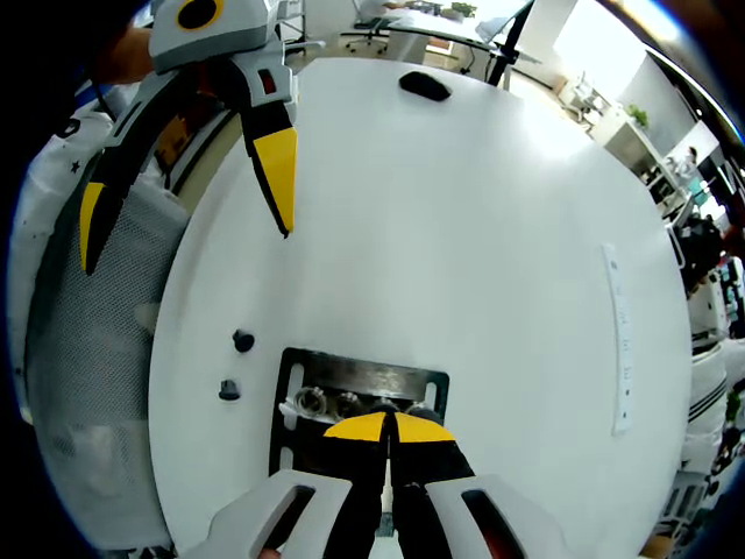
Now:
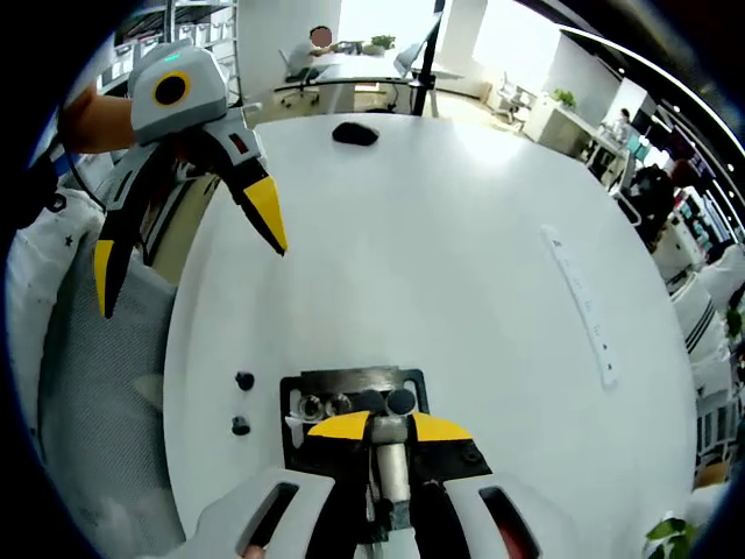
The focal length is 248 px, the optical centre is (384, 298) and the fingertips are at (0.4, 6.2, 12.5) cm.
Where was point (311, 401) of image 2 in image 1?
[312, 394]
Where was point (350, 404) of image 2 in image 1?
[361, 406]
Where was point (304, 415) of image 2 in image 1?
[300, 407]
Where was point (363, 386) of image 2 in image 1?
[381, 388]
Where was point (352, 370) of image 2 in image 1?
[370, 365]
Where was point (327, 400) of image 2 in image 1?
[333, 396]
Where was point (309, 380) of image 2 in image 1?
[317, 361]
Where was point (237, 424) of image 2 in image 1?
[226, 389]
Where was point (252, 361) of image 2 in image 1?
[254, 322]
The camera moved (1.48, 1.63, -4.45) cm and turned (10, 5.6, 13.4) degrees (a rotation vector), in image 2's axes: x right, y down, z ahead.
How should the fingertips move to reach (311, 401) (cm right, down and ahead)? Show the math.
Same point in image 1: (312, 394)
Lens distortion: small
With the camera's turn undone = (312, 394) rotated by (-10, -5.6, -13.4) degrees = (310, 471)
Parallax in y = 471 - 401 = 70 px
Pixels from centre = 471 - 298 = 173 px
Depth = (focal length × move down - pixels from centre × move ahead) / parallax = (248 × 1.63 - 173 × (-4.45)) / 70 = (404.24 - (-769.85)) / 70 = 1174.09 / 70 = 16.8 cm
Right of the camera ≈ -5.4 cm
Down from the camera ≈ 7.6 cm
From the fingertips = (right, down, depth) - fingertips = (-5.4, 7.6, 16.8) - (0.4, 6.2, 12.5) = (-5.8, 1.4, 4.3) cm
Between the fingers? no
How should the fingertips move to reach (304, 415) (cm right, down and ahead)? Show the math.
Same point in image 1: (300, 407)
Lens distortion: large, but it has little effect on this depth
With the camera's turn undone = (300, 407) rotated by (-10, -5.6, -13.4) degrees = (299, 492)
Parallax in y = 492 - 415 = 77 px
Pixels from centre = 492 - 298 = 194 px
Depth = (focal length × move down - pixels from centre × move ahead) / parallax = (248 × 1.63 - 194 × (-4.45)) / 77 = (404.24 - (-863.3)) / 77 = 1267.54 / 77 = 16.5 cm
Right of the camera ≈ -6.0 cm
Down from the camera ≈ 8.7 cm
From the fingertips = (right, down, depth) - fingertips = (-6.0, 8.7, 16.5) - (0.4, 6.2, 12.5) = (-6.4, 2.5, 4.0) cm
Between the fingers? no
